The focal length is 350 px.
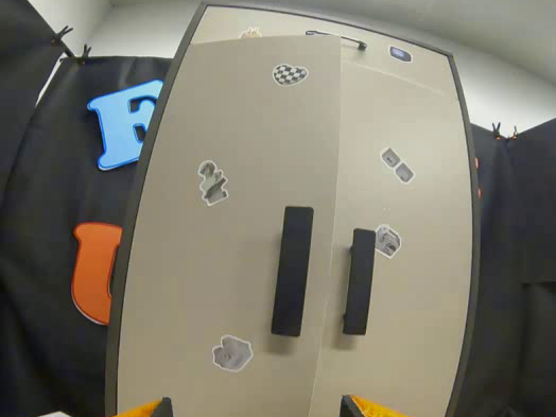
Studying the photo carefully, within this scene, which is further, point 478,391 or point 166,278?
point 478,391

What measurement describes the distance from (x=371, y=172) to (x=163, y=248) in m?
0.28

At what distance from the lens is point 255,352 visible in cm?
32.3

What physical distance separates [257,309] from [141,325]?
13.7 cm

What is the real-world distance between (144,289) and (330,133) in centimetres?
30.4

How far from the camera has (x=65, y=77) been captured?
3.122ft

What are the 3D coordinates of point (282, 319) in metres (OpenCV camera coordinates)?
(0.005, 0.126, 0.323)

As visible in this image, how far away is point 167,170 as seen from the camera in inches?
15.90

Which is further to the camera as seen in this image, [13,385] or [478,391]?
[478,391]

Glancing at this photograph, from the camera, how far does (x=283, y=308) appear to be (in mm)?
328

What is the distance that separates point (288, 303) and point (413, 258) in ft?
0.60

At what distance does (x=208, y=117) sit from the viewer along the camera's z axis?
0.43 m

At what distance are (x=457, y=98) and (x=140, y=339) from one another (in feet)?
2.08

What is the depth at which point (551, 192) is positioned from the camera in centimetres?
88.0

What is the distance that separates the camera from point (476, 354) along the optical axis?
2.829ft

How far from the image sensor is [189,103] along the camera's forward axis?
439 mm

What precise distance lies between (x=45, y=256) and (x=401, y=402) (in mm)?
896

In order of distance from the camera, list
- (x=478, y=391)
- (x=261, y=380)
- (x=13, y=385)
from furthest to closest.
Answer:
(x=478, y=391), (x=13, y=385), (x=261, y=380)

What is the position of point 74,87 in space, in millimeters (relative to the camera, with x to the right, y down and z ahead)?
(-683, -503, 953)

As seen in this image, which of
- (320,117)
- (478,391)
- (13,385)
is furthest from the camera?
(478,391)

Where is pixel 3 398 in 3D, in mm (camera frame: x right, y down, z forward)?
(-820, 595, 595)

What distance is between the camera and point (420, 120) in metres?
0.47

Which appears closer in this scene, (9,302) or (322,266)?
(322,266)
